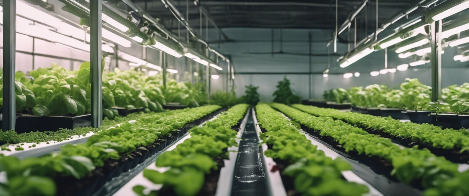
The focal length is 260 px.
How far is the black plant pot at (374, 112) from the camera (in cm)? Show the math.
Edges: (366, 111), (380, 111)
Real size ≈ 24.8 cm
Size in the image = 380 − 366 = 14 px
Depth = focal length × real size / size in the image = 260 × 24.8 / 14 = 460.6 cm
